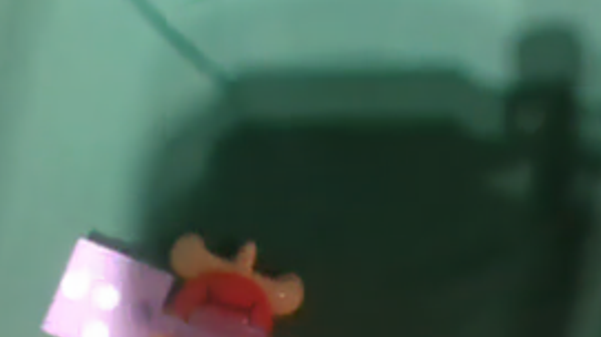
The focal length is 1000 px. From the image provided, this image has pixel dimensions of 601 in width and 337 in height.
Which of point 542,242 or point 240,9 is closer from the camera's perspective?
point 240,9

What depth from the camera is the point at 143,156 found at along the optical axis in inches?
16.30

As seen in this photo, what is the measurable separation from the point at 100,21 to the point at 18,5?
0.107 ft

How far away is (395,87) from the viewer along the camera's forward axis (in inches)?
16.11

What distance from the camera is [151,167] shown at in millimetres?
415

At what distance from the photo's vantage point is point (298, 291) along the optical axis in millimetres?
425

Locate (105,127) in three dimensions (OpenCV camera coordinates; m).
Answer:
(-0.080, -0.017, 0.411)

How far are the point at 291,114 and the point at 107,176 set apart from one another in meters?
0.081

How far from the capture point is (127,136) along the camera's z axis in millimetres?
412

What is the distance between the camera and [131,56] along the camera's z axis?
0.404 m

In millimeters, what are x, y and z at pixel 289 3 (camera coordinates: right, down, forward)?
(-4, -66, 400)

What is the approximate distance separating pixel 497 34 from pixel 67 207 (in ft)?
0.627

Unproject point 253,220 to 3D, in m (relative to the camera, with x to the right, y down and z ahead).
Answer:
(-0.020, 0.022, 0.422)

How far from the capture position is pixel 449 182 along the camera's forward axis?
1.376ft

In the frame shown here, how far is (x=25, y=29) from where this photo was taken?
0.399 metres

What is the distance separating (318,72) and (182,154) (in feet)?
0.215

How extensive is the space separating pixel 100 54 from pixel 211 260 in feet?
0.316

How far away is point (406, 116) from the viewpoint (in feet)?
1.352

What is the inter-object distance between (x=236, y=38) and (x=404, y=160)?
0.283 ft
